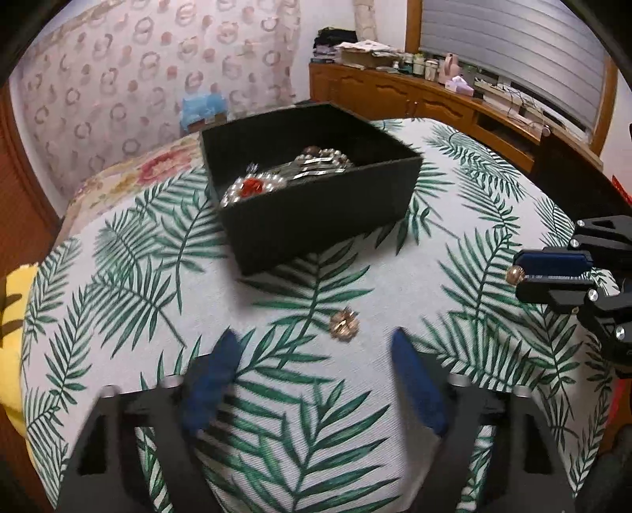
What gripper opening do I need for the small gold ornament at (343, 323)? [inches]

I'd estimate 0.7 inches.

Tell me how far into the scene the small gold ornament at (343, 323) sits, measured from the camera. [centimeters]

Somewhere near 12.7 centimeters.

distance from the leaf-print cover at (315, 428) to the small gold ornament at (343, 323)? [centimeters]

Close to 5.7 centimeters.

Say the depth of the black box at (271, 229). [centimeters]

12.4 centimeters from the camera.

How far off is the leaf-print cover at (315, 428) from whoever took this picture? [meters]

Somewhere near 0.096 meters.

